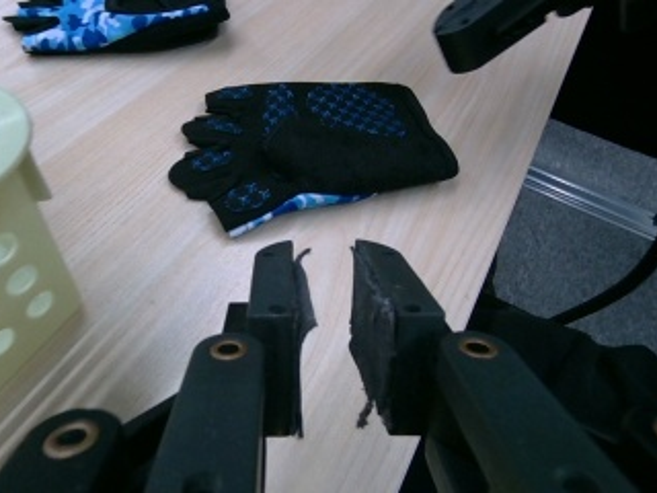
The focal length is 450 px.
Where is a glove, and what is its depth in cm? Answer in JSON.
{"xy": [308, 144], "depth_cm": 20.1}
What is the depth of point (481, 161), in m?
0.23
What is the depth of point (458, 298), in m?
0.18
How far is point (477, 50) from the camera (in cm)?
17.9
